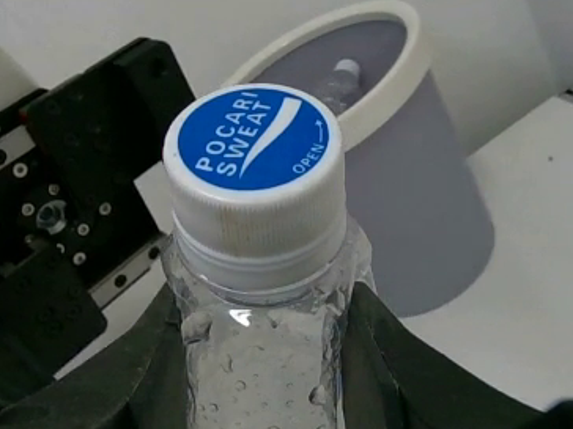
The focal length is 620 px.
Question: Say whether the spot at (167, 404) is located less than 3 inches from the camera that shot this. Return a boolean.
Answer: false

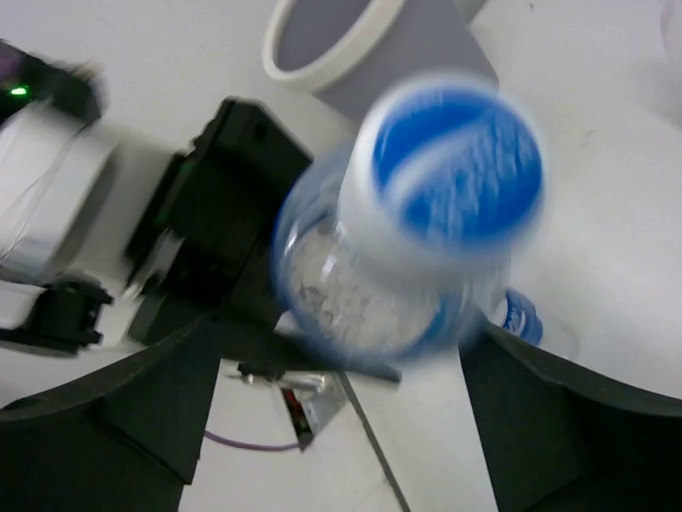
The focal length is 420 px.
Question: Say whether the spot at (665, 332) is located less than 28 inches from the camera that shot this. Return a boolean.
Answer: true

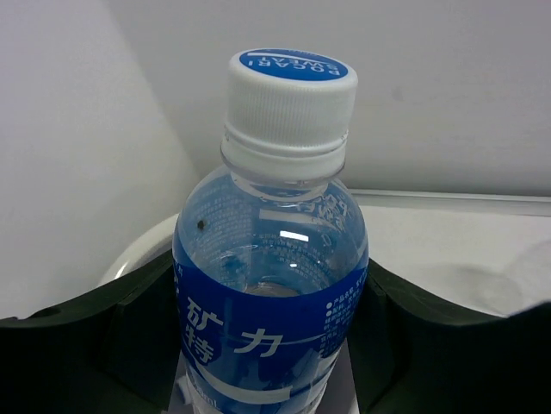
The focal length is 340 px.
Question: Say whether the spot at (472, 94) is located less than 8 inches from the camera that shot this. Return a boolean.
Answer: false

